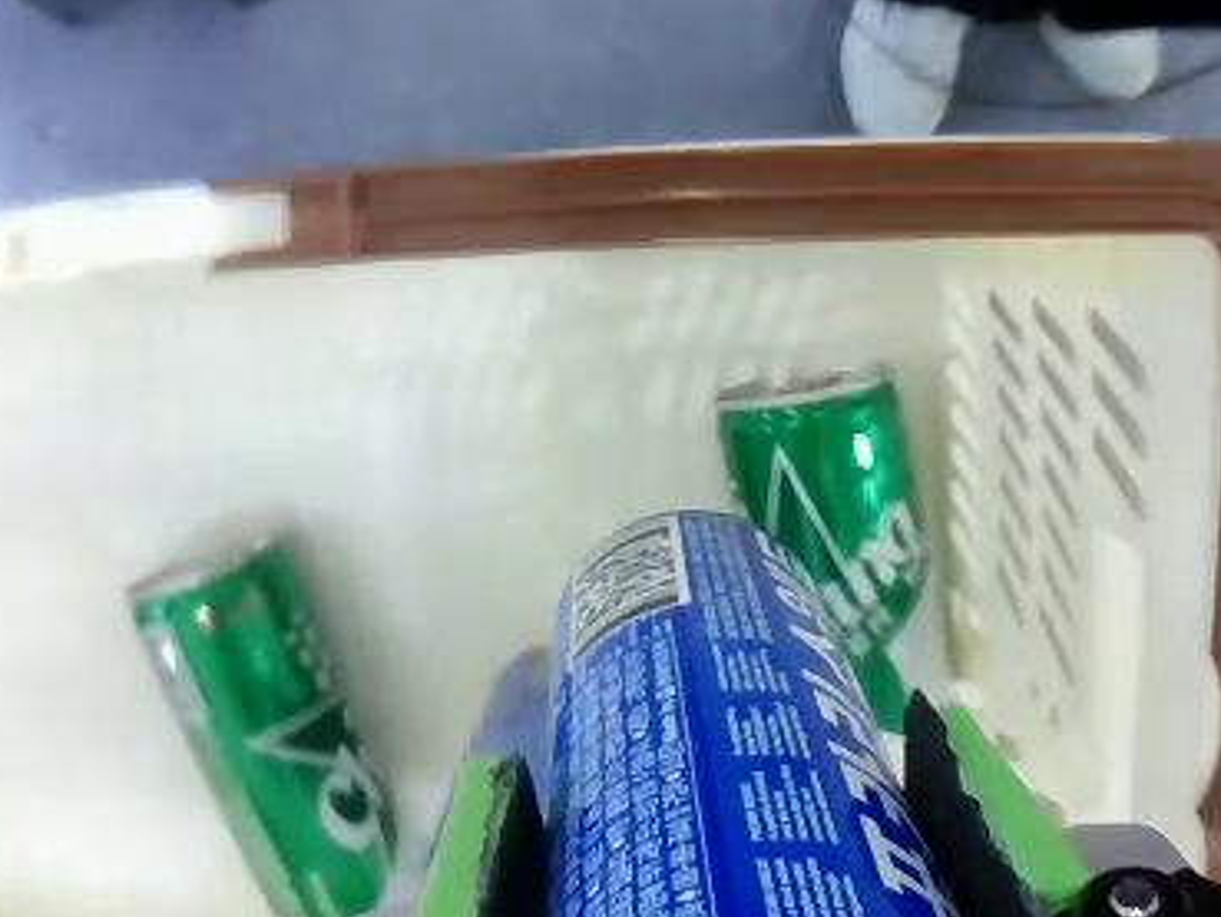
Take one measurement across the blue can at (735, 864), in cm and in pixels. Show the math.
True size ~ 4.4 cm
Edges: (546, 873), (930, 855)
Apparent size = sqrt((930 - 546)**2 + (873 - 855)**2) = 384 px
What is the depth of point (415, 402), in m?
0.356
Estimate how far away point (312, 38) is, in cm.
120.6
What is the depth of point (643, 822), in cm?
12.7
